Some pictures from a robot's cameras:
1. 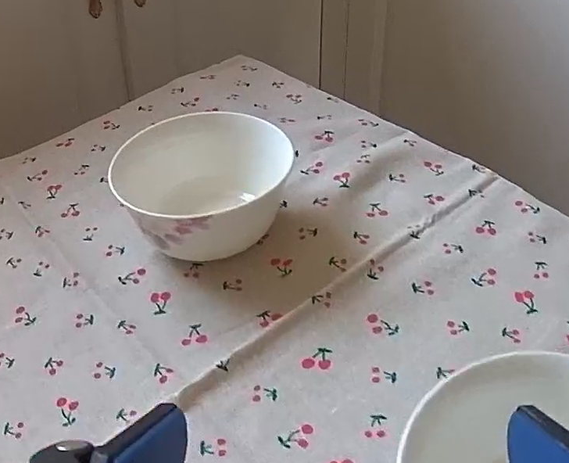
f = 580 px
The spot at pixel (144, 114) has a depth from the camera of 49.3 cm.
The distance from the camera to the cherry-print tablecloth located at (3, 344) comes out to 30.8 cm.
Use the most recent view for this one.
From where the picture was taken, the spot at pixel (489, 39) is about 75.1 cm away.
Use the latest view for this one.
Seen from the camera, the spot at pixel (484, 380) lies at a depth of 20.3 cm.
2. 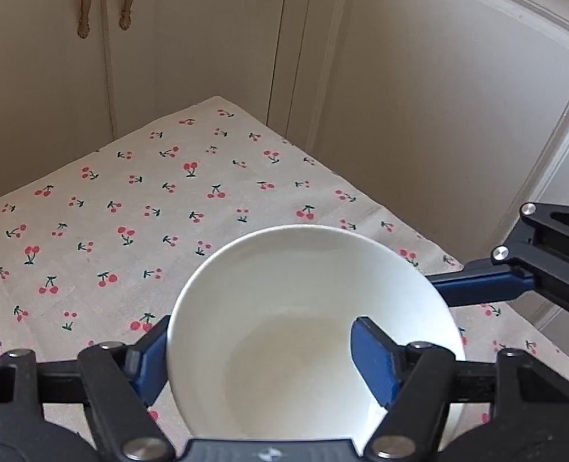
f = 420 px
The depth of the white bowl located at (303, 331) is 17.3 cm.
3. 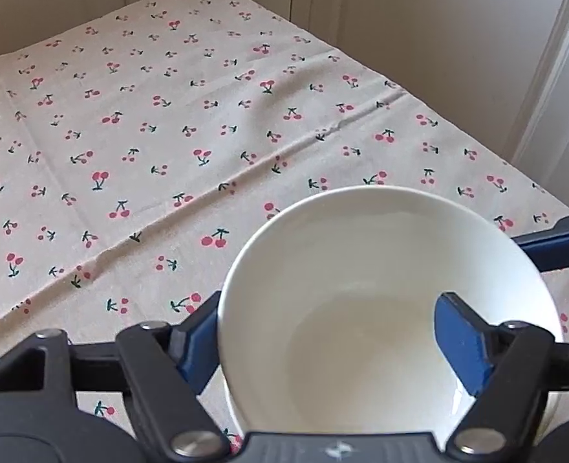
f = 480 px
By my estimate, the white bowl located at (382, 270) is 18.1 cm from the camera.
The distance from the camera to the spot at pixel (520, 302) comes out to 15.4 cm.
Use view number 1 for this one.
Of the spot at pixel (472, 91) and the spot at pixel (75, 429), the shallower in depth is the spot at pixel (75, 429).
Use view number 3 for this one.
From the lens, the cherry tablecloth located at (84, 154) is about 33.0 cm away.
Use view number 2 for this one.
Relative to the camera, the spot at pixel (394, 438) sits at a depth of 6.2 cm.
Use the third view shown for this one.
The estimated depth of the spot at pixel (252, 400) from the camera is 13.5 cm.
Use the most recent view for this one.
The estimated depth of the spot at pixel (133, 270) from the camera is 27.2 cm.
